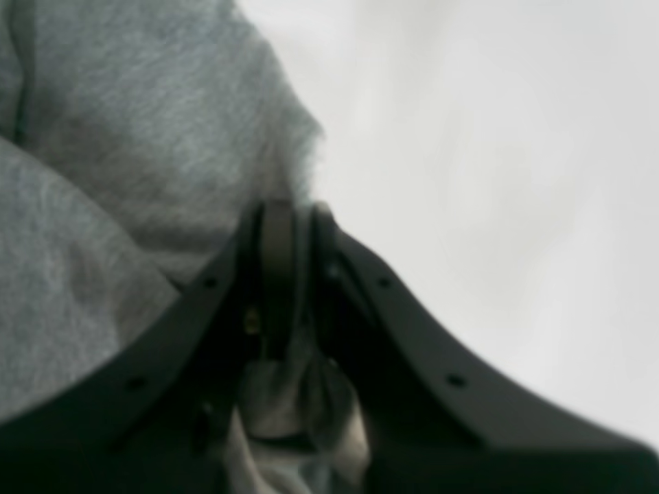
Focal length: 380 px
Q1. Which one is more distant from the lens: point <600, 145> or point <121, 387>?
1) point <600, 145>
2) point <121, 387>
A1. 1)

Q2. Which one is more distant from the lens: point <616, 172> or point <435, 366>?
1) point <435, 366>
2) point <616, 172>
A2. 2)

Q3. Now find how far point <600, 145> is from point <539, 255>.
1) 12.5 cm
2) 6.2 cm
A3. 2)

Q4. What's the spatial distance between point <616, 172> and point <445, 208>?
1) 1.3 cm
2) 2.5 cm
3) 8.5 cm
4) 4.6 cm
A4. 3)

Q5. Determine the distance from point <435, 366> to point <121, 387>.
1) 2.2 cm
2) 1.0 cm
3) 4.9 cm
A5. 3)

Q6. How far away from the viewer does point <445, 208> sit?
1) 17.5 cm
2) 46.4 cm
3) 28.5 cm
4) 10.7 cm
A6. 1)

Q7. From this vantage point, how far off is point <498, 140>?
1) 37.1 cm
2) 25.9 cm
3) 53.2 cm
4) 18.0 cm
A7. 4)

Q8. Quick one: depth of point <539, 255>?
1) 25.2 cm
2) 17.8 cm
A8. 2)

